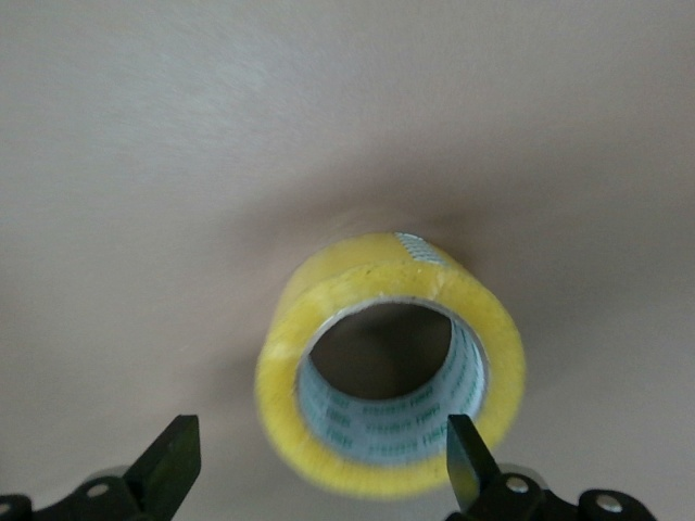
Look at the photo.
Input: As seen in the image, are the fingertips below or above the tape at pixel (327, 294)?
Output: Below
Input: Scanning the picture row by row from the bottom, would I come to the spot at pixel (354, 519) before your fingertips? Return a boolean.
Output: True
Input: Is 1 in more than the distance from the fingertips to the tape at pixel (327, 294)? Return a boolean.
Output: False
